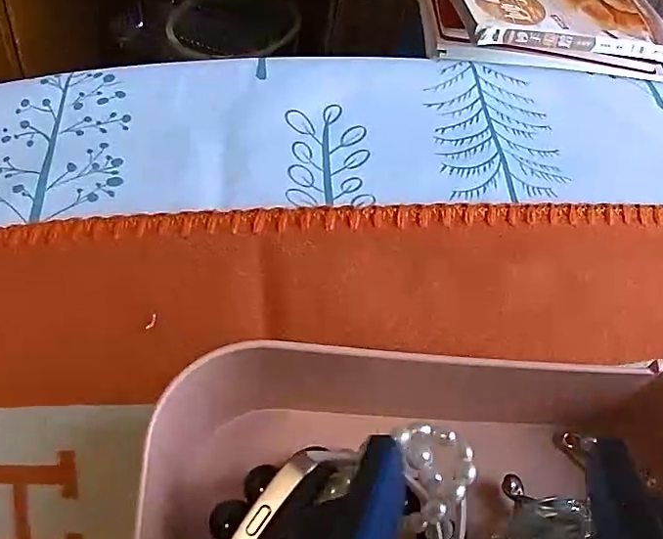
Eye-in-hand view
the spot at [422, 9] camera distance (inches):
24
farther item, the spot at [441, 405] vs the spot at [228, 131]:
spot at [228, 131]
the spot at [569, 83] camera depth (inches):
12
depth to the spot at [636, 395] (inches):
7
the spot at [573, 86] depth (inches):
12
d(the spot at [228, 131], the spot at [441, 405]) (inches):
6
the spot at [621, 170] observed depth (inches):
11
